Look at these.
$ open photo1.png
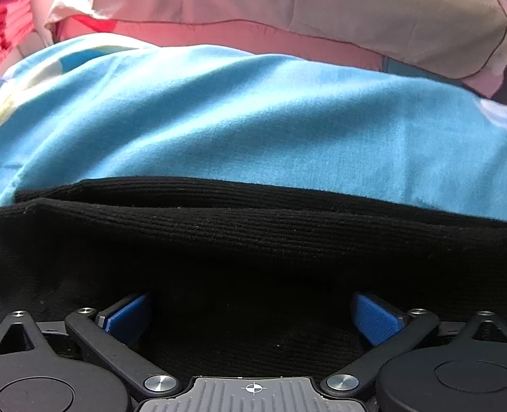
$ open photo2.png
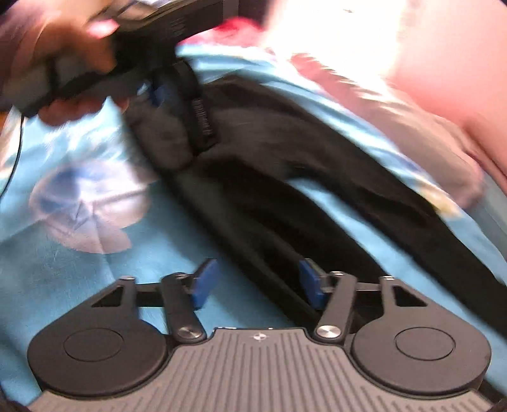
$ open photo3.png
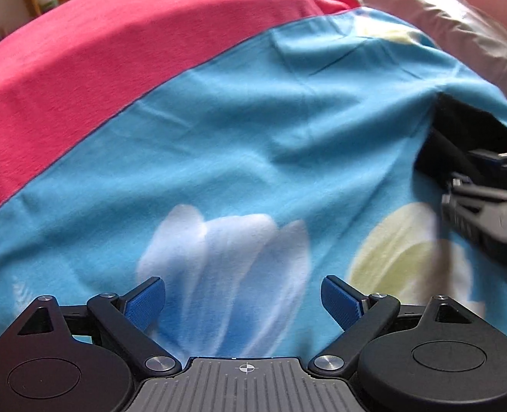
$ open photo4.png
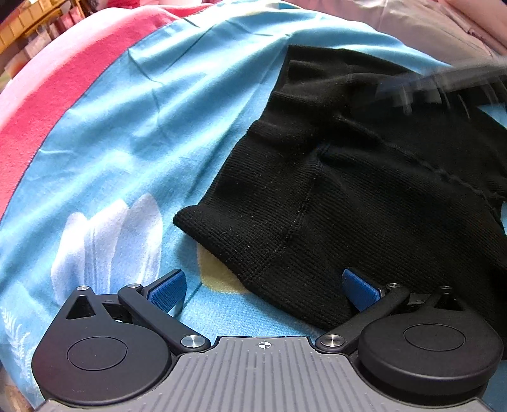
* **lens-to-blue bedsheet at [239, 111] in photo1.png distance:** 19.8 centimetres
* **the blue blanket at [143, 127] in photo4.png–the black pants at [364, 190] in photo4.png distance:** 21.2 centimetres
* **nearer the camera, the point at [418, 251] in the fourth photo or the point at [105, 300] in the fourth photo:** The point at [105, 300] in the fourth photo
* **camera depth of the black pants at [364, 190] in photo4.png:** 16.4 centimetres
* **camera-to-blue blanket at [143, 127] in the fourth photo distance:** 20.3 centimetres
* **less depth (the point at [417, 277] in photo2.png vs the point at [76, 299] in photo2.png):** The point at [76, 299] in photo2.png
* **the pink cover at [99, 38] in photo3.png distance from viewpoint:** 20.9 centimetres
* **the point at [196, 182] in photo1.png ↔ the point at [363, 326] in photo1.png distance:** 10.8 centimetres
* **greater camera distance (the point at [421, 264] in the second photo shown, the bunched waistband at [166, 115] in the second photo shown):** The bunched waistband at [166, 115] in the second photo shown
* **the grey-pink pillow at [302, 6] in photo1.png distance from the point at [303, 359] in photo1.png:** 61.5 centimetres
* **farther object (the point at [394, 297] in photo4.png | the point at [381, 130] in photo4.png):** The point at [381, 130] in photo4.png
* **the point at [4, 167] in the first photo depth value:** 20.3 centimetres
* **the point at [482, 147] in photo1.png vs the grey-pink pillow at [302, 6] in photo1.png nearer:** The point at [482, 147] in photo1.png
